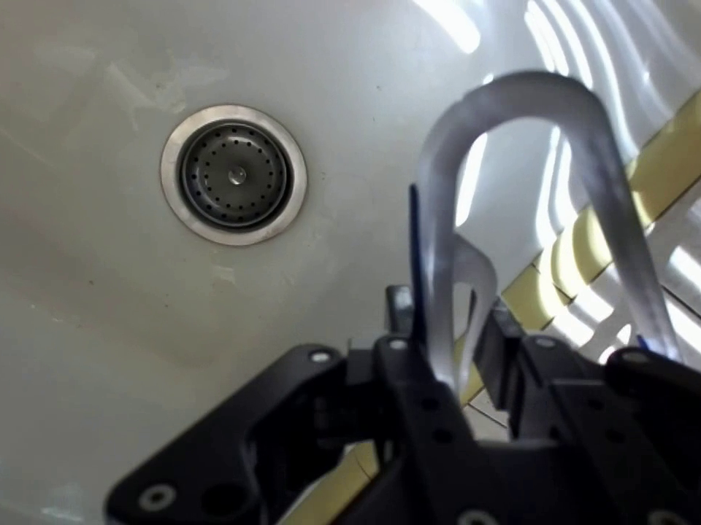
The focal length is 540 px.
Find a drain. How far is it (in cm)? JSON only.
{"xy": [235, 181], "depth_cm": 41.9}
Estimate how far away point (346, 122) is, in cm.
39.2
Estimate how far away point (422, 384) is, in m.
0.104
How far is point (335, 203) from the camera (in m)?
0.417
